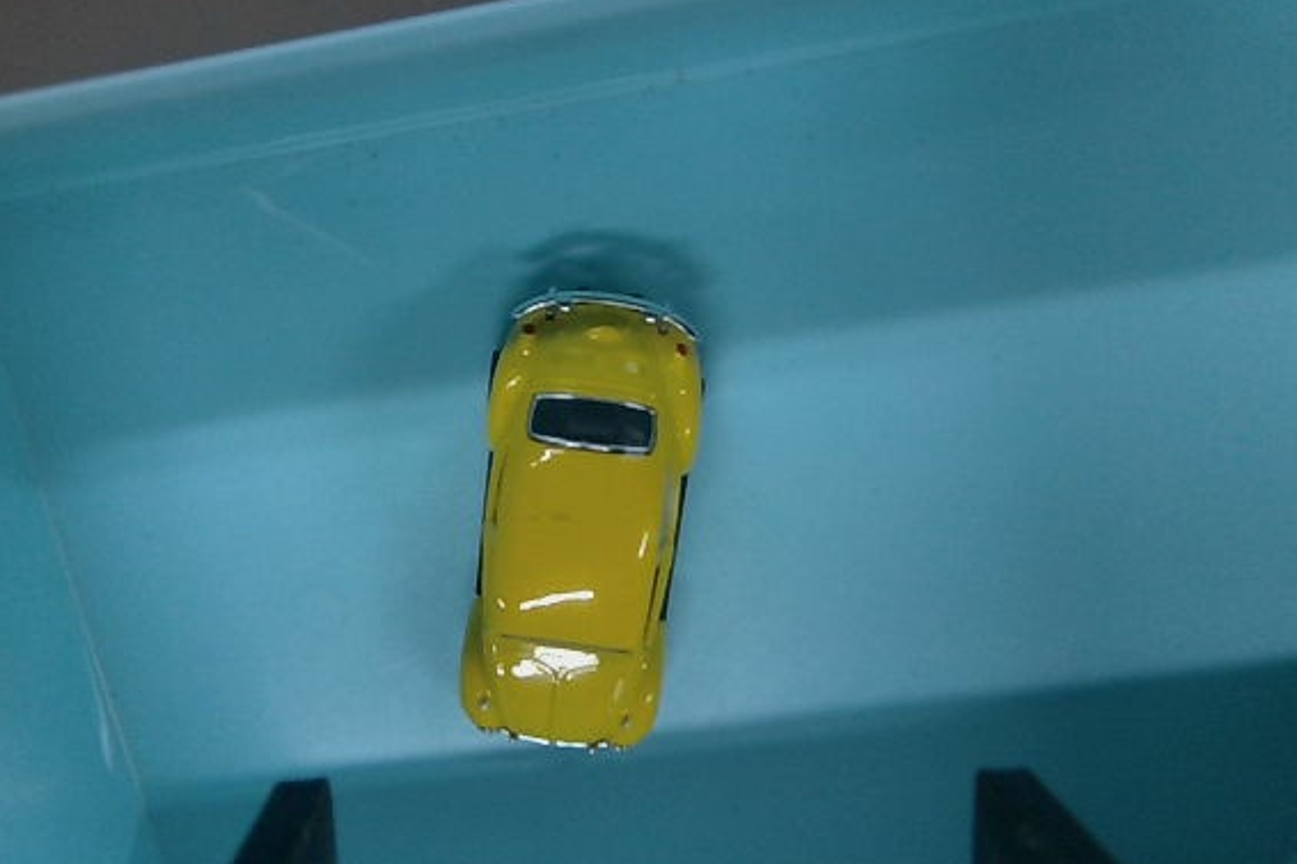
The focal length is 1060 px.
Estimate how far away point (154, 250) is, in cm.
23.5
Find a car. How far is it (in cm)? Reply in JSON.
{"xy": [596, 386], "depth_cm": 20.9}
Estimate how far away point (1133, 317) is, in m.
0.223
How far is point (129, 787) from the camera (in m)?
0.277
